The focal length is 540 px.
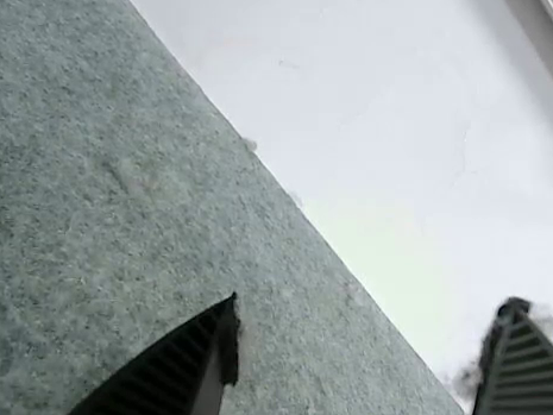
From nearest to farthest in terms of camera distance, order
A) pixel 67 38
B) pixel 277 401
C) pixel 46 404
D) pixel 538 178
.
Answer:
pixel 46 404
pixel 277 401
pixel 67 38
pixel 538 178

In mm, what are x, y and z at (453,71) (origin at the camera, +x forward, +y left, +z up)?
(408, -131, 100)

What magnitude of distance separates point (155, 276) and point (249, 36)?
0.23 meters

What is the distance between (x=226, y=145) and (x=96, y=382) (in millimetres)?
244

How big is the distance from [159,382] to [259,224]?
0.31 m

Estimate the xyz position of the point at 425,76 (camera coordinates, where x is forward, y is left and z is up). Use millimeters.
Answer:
(413, -111, 98)

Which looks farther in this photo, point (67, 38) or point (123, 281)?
point (67, 38)

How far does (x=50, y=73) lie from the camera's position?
0.31 metres

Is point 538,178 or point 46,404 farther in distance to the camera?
point 538,178

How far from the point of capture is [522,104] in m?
0.41

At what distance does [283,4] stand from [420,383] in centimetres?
34.5

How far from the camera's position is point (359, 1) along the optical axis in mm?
402

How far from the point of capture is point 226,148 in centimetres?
42.7

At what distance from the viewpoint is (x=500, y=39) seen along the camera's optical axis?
0.39 m

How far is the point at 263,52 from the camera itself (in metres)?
0.43

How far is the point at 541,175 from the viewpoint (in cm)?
42.5

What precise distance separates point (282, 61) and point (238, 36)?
0.04m

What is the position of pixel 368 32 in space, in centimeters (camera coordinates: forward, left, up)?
(40.9, -6.8, 12.9)

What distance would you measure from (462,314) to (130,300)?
338mm

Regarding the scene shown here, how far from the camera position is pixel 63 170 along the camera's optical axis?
0.27 meters

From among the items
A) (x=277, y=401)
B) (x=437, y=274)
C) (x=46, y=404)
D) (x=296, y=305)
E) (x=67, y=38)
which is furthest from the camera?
(x=437, y=274)

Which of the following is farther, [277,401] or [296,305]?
[296,305]

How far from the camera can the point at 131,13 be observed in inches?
16.49
